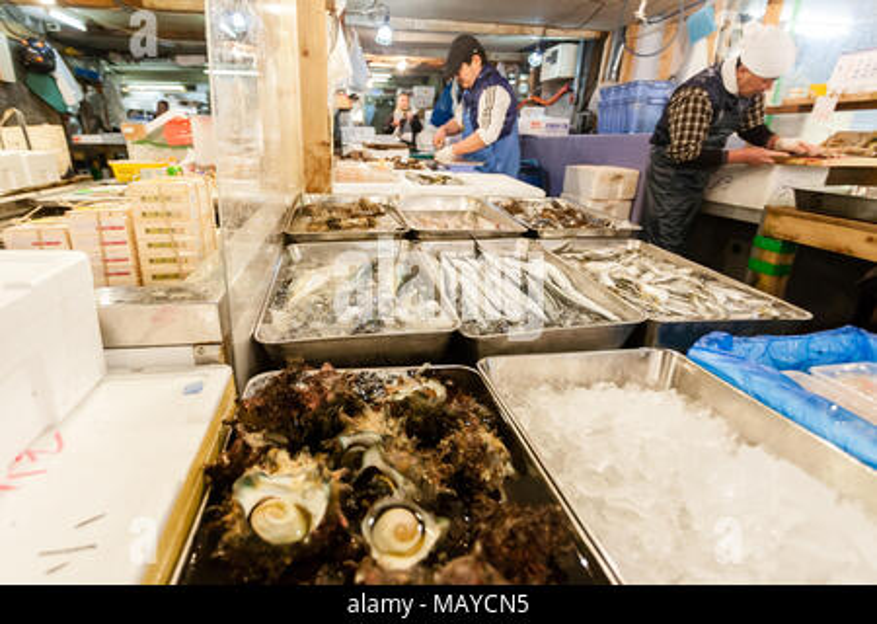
What's the distance from my viewpoint to the person wearing blue cap at (480, 112)? (in centimetres)
276.8 centimetres

depth check: pixel (724, 537) vs pixel (540, 334), which is farther
pixel (540, 334)

how far pixel (540, 334) from the person wearing blue cap at (480, 112)
(in centimetres)
208.0 centimetres

What's the distance to pixel (437, 535) from the camera position? (in centimetres)
59.1 centimetres

how far away is pixel (36, 428) from the camera in this shot
(in centimetres)
66.2 centimetres

